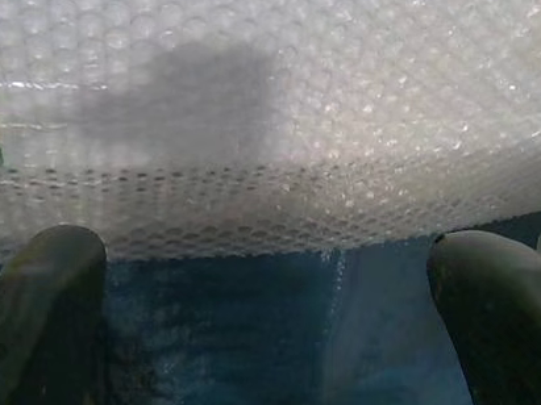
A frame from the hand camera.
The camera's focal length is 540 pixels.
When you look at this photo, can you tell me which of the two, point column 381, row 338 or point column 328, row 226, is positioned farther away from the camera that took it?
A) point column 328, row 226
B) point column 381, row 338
B
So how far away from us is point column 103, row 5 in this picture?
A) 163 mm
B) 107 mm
A
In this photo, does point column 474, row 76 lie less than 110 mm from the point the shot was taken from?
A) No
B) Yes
A
